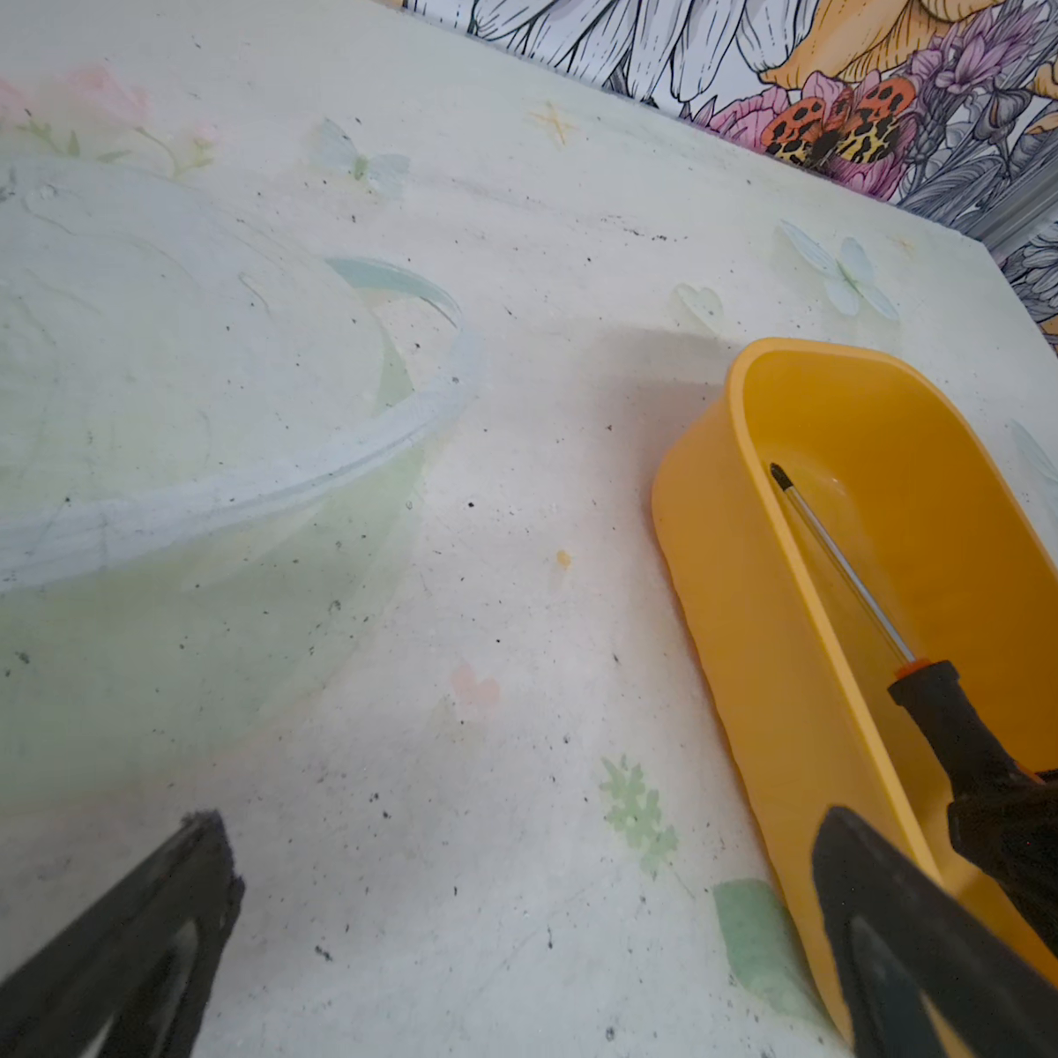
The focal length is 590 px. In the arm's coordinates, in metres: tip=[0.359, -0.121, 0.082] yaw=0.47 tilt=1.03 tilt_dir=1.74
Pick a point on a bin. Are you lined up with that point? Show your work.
Bin: pixel (708, 548)
Spot straight below the gripper: (405, 850)
Gap right in the picture: about 0.090 m
Gap up in the picture: about 0.087 m
Picture right, in the arm's axes = (cos(yaw), sin(yaw)) = (cos(0.47), sin(0.47)) = (0.892, 0.453)
Picture up, in the arm's axes = (-sin(yaw), cos(yaw)) = (-0.453, 0.892)
Move = gap right * picture right + gap up * picture up = 0.090 * (0.892, 0.453) + 0.087 * (-0.453, 0.892) = (0.041, 0.118) m
New position = tip + move = (0.359, -0.121) + (0.041, 0.118) = (0.400, -0.003) m
Length of the move = sqrt(0.041^2 + 0.118^2) = 0.125 m
Lined up (within 0.02 m)? 0.125 >= 0.02, so no
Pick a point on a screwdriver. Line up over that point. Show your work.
Screwdriver: pixel (946, 725)
Spot straight below the gripper: (405, 850)
Gap right in the picture: about 0.191 m
Gap up in the picture: about 0.039 m
Picture right, in the arm's axes = (cos(yaw), sin(yaw)) = (cos(0.47), sin(0.47)) = (0.892, 0.453)
Picture up, in the arm's axes = (-sin(yaw), cos(yaw)) = (-0.453, 0.892)
Move = gap right * picture right + gap up * picture up = 0.191 * (0.892, 0.453) + 0.039 * (-0.453, 0.892) = (0.153, 0.121) m
New position = tip + move = (0.359, -0.121) + (0.153, 0.121) = (0.512, 0.000) m
Length of the move = sqrt(0.153^2 + 0.121^2) = 0.195 m
Already lined up (within 0.02 m)? 0.195 >= 0.02, so no
